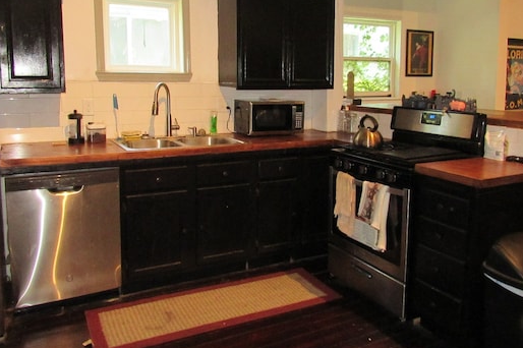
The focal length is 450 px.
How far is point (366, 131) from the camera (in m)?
3.10
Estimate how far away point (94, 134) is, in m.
3.27
